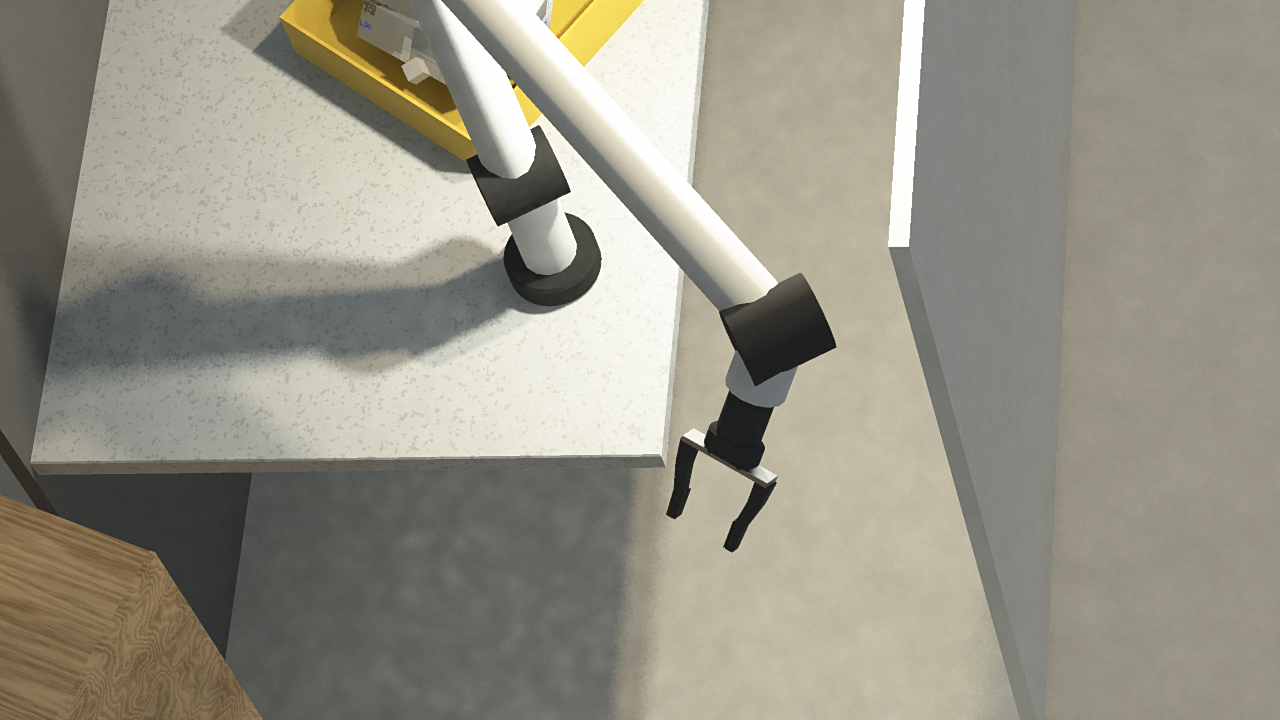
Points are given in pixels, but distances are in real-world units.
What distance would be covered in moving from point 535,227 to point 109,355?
21.07 inches

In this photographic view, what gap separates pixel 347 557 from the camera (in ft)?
18.12

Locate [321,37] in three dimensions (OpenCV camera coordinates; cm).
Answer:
(-36.9, -37.3, 499.8)

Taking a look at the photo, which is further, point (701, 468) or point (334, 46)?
point (701, 468)

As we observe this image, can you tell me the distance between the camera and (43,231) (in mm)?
4850

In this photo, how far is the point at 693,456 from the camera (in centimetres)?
424.3

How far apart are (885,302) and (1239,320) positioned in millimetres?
454

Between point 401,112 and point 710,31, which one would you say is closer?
point 401,112

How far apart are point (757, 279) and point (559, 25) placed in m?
0.88

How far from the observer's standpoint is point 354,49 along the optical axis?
4981 millimetres

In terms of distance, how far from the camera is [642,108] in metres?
4.87

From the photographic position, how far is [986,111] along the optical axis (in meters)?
4.78

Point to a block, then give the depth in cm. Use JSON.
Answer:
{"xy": [415, 70], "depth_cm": 486.5}

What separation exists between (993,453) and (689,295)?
90.4 cm

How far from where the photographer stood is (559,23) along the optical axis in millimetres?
4944

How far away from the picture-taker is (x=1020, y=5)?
16.761 ft

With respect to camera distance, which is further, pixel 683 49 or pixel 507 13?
pixel 683 49

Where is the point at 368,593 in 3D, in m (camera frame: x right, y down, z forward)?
(-0.345, 0.297, 5.492)
